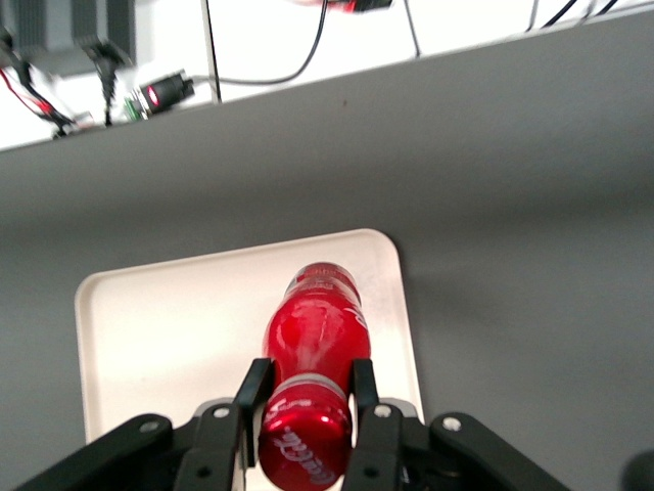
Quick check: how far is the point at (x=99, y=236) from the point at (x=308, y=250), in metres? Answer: 0.253
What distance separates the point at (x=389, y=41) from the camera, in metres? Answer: 0.437
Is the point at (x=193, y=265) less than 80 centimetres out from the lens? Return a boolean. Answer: True
